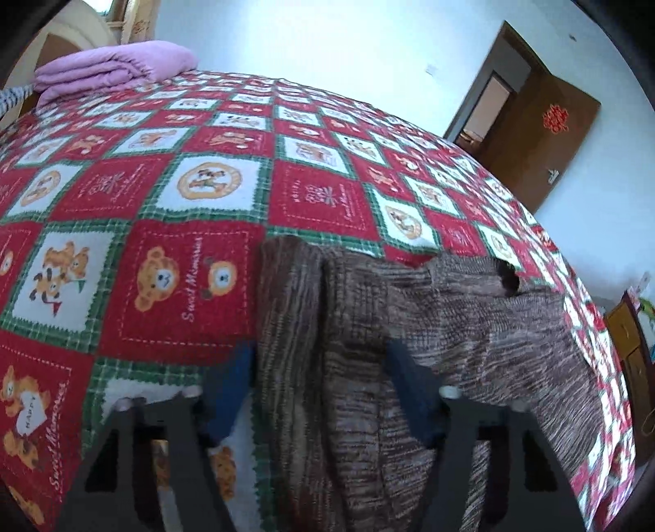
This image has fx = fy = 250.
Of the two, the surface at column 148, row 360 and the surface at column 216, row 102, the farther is the surface at column 216, row 102.
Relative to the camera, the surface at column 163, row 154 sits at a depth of 18 cm.
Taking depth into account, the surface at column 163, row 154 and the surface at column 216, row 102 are 25 cm apart.
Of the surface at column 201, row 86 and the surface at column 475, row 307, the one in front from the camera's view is the surface at column 475, row 307.
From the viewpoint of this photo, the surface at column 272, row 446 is 8 cm away.
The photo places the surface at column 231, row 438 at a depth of 8 cm.
